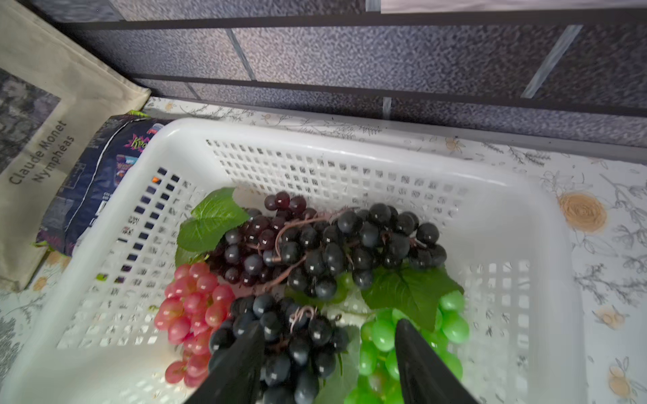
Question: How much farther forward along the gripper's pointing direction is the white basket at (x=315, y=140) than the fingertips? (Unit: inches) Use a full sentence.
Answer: Only counting the approach direction, the white basket at (x=315, y=140) is forward of the fingertip plane by 5.3 in.

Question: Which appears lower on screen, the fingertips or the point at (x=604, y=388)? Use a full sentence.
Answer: The point at (x=604, y=388) is lower in the picture.

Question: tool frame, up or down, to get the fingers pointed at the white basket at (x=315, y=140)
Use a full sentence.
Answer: For pointing at the white basket at (x=315, y=140), the required vertical shift in the tool frame is up.

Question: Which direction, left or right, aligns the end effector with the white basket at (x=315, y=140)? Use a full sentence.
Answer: With the gripper as reference, the white basket at (x=315, y=140) sits to the left.

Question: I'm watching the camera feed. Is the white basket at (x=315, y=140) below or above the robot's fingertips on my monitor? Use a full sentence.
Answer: In the photo, the white basket at (x=315, y=140) is above the robot's fingertips.

